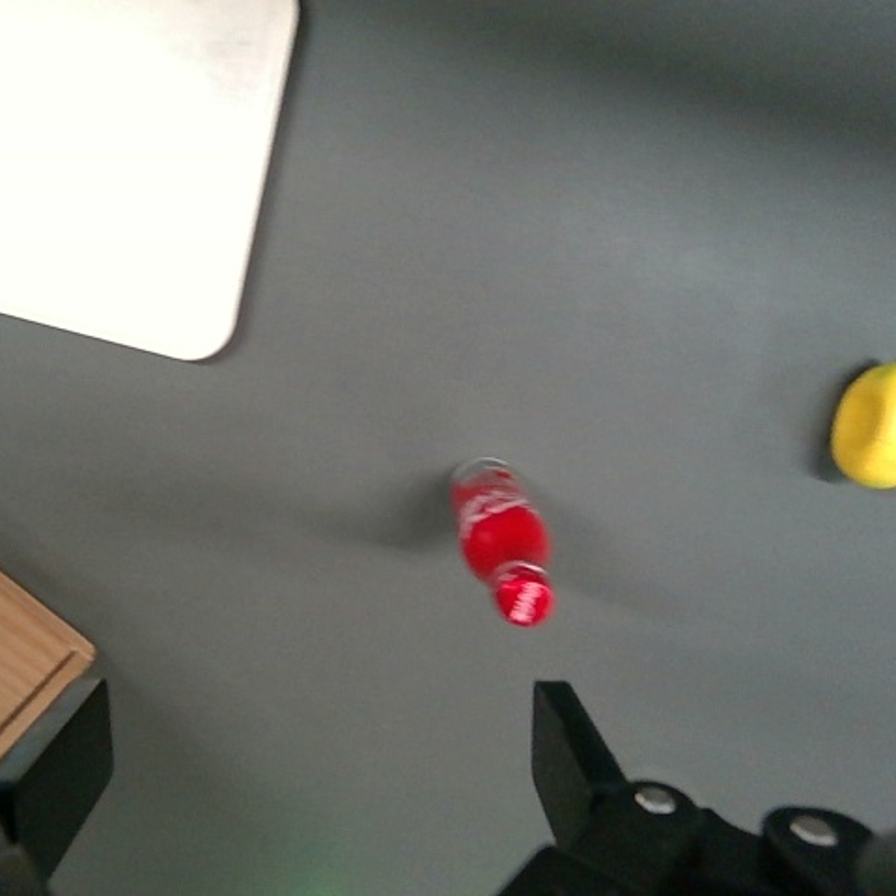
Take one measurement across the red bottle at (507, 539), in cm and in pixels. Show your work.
Actual size ≈ 5.1 cm
Endpoints: (465, 561), (542, 522)
Apparent size = √((542 - 465)² + (561 - 522)²) = 86 px
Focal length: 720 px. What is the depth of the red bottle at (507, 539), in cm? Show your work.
Depth = focal length · actual size / apparent size = 720 · 5.1 / 86 = 42.7 cm
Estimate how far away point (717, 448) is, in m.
0.520
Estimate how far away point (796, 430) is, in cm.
51.4
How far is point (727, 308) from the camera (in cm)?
49.7
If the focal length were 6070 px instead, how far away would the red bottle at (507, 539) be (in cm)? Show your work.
Depth = focal length · actual size / apparent size = 6070 · 5.1 / 86 = 360.0 cm
